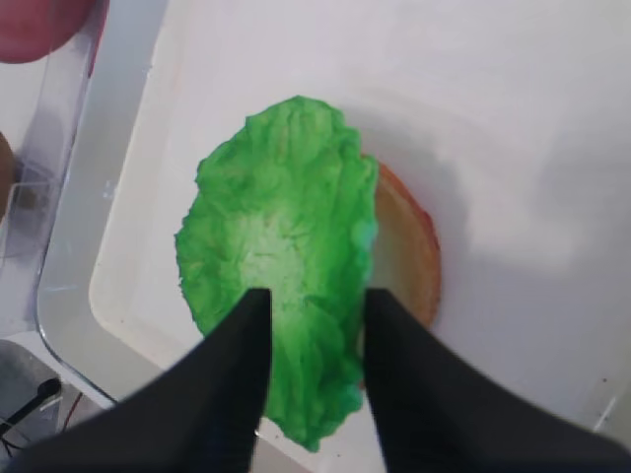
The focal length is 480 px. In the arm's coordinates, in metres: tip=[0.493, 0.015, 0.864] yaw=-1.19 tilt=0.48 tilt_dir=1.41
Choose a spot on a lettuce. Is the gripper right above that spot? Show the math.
Lettuce: at (281, 219)
Going straight down, the gripper lands at: (318, 318)
Gap right in the picture ~ -0.015 m
Gap up in the picture ~ 0.023 m
Picture right, in the arm's axes = (cos(yaw), sin(yaw)) = (cos(-1.19), sin(-1.19)) = (0.372, -0.928)
Picture up, in the arm's axes = (-sin(yaw), cos(yaw)) = (0.928, 0.372)
Move = gap right * picture right + gap up * picture up = -0.015 * (0.372, -0.928) + 0.023 * (0.928, 0.372) = (0.016, 0.022) m
Goal = tip + move = (0.493, 0.015) + (0.016, 0.022) = (0.509, 0.037) m
Length of the move = sqrt(0.016**2 + 0.022**2) = 0.027 m
Lined up (within 0.02 m)? 0.027 >= 0.02, so no
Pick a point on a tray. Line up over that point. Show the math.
Tray: at (494, 102)
Going straight down, the gripper lands at: (318, 318)
Gap right in the picture ~ 0.034 m
Gap up in the picture ~ 0.061 m
Picture right, in the arm's axes = (cos(yaw), sin(yaw)) = (cos(-1.19), sin(-1.19)) = (0.372, -0.928)
Picture up, in the arm's axes = (-sin(yaw), cos(yaw)) = (0.928, 0.372)
Move = gap right * picture right + gap up * picture up = 0.034 * (0.372, -0.928) + 0.061 * (0.928, 0.372) = (0.069, -0.009) m
Goal = tip + move = (0.493, 0.015) + (0.069, -0.009) = (0.562, 0.006) m
Length of the move = sqrt(0.069**2 + (-0.009)**2) = 0.070 m
Lined up before the move (within 0.02 m)? 0.070 >= 0.02, so no
